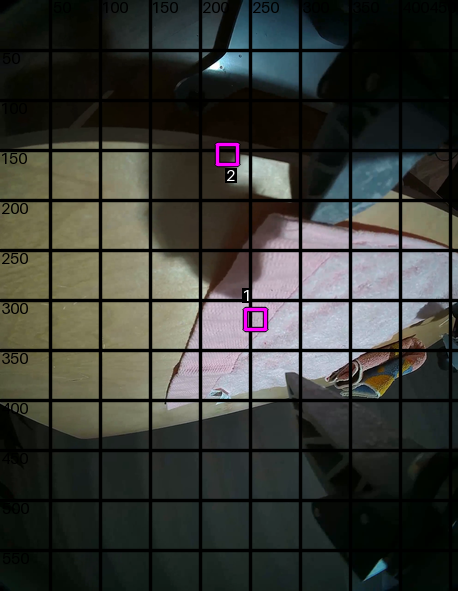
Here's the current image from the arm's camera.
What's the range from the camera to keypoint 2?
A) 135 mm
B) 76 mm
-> B
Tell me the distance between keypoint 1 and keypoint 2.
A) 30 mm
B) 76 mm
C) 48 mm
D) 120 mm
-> D
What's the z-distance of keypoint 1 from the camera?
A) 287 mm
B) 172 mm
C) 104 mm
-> B
